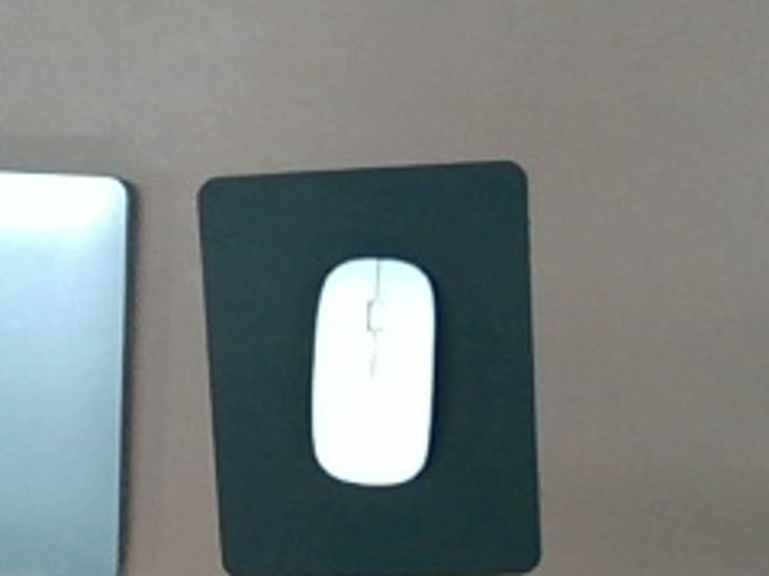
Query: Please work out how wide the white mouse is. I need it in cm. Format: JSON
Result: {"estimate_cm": 5.9}
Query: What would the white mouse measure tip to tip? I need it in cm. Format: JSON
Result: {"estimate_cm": 11.2}
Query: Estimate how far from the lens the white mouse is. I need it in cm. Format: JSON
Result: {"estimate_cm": 61.3}
